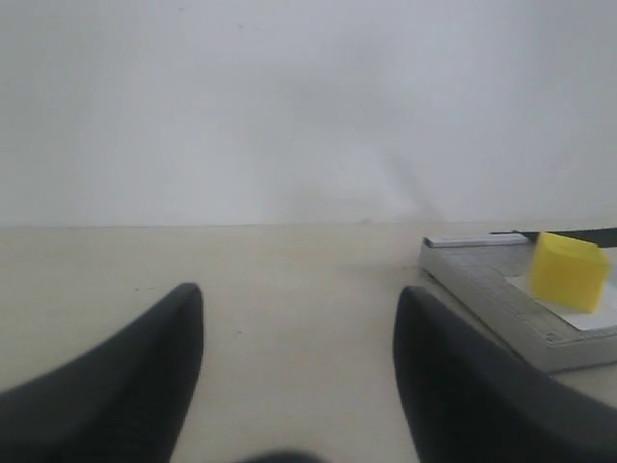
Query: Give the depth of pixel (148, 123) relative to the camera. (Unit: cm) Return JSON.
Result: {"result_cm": 60.7}
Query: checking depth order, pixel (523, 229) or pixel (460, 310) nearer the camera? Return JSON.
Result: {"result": "pixel (460, 310)"}
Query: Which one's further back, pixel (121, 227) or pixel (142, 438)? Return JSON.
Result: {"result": "pixel (121, 227)"}
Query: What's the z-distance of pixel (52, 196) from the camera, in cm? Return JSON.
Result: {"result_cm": 61.2}
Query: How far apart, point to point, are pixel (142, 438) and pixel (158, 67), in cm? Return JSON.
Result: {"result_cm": 57.0}
